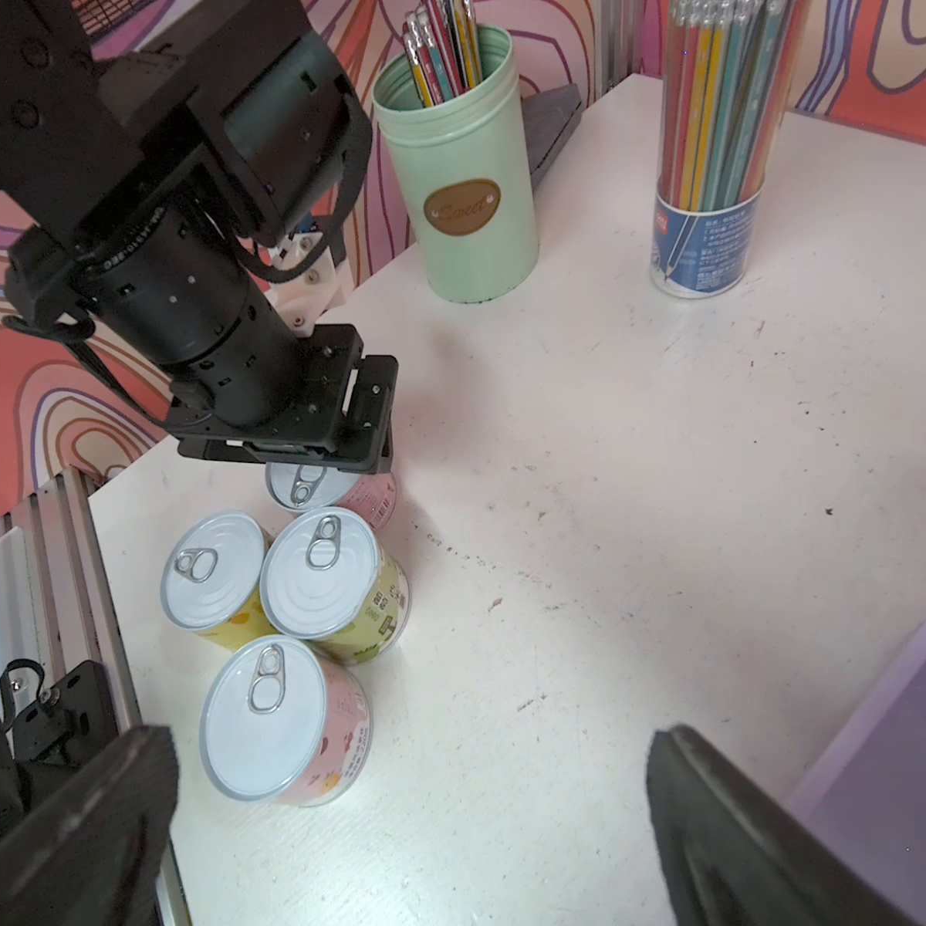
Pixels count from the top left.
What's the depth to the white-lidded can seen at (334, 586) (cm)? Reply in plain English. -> The distance between the lens and the white-lidded can seen at (334, 586) is 29.6 centimeters.
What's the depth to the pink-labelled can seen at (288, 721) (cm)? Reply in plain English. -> The distance between the lens and the pink-labelled can seen at (288, 721) is 26.3 centimeters.
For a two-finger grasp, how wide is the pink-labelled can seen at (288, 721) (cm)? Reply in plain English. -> To grasp the pink-labelled can seen at (288, 721), the gripper must open about 9.1 centimeters.
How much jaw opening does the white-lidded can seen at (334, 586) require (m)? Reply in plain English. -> The white-lidded can seen at (334, 586) is roughly 0.071 meters across.
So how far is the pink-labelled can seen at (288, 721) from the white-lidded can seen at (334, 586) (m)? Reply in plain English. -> Measured in 3D, the distance from the pink-labelled can seen at (288, 721) to the white-lidded can seen at (334, 586) is 0.068 meters.
